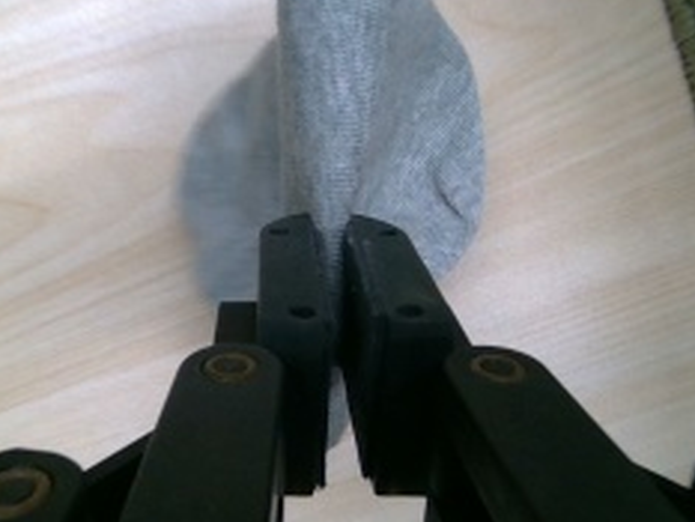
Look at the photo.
What is the depth value of the surface at column 529, row 156, in inches? Answer in JSON.
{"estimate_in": 7.3}
Are the camera and the small grey sock near column 368, row 123 less than 6 inches apart? Answer in JSON.
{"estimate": true}
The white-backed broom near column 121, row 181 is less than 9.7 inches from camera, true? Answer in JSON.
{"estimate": null}
